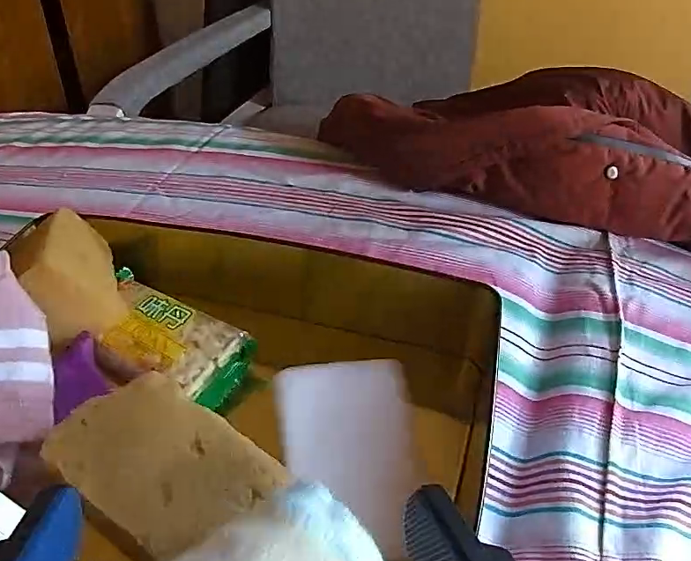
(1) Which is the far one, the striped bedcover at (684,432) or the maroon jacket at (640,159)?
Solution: the maroon jacket
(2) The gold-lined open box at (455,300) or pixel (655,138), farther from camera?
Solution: pixel (655,138)
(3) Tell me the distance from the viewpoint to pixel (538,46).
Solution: 79.0 cm
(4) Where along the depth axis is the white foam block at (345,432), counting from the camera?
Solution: 22.4 cm
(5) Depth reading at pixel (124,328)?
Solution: 25.8 cm
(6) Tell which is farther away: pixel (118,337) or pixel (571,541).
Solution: pixel (118,337)
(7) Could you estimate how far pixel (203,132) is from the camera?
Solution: 48.1 cm
